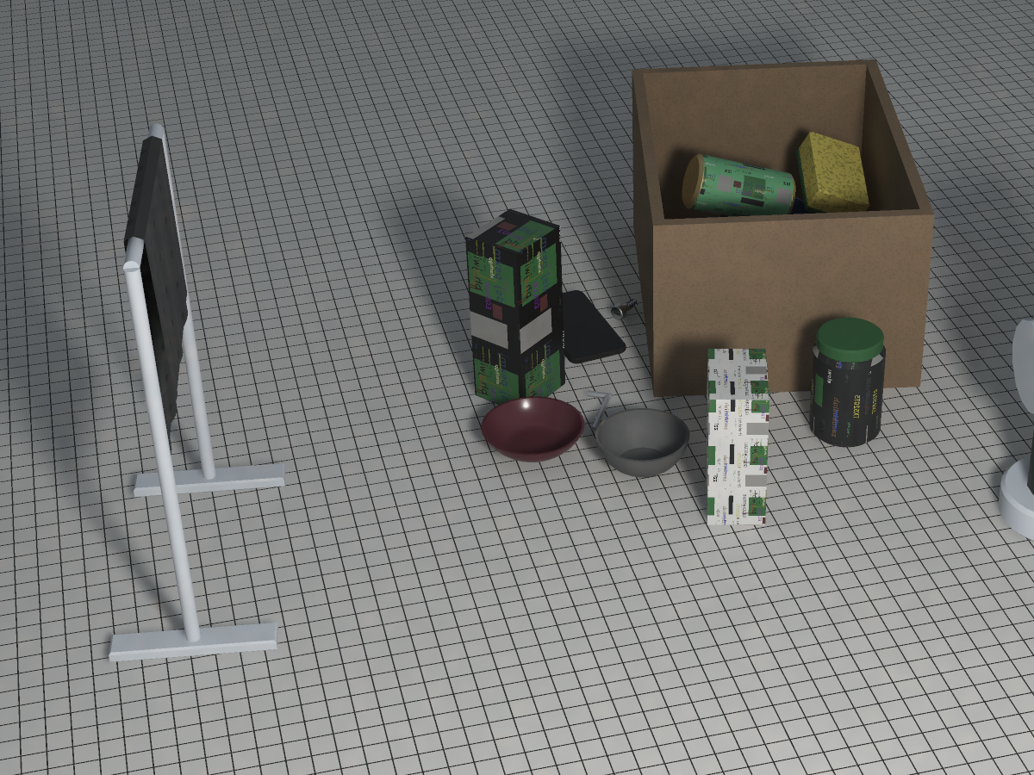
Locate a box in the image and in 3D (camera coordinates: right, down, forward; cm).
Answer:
[737,437], at (21.9, 4.9, 201.5)

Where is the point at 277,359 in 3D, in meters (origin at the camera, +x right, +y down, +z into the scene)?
(-0.282, -0.033, 2.378)

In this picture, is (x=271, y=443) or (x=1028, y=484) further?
(x=271, y=443)

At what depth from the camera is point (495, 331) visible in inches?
87.58

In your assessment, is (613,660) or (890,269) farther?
(890,269)

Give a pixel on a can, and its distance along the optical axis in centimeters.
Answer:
(736,188), 237.5 centimeters

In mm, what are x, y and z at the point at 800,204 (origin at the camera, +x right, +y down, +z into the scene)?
(341, -221, 2435)

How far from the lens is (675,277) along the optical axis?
219.4 centimetres

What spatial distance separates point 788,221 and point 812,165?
0.276 metres

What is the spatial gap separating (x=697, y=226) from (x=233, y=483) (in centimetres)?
56.6

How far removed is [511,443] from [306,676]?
0.414 metres

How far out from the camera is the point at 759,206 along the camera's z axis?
238.7 cm

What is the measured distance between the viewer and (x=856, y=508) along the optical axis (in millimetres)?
2091

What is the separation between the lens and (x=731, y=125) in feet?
8.272

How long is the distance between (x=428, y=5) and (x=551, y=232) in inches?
46.06

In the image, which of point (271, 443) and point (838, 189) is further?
point (838, 189)

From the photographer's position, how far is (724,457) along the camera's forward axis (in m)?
2.029

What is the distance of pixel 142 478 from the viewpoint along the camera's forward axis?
85.32 inches

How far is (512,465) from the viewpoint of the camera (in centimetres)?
218.0
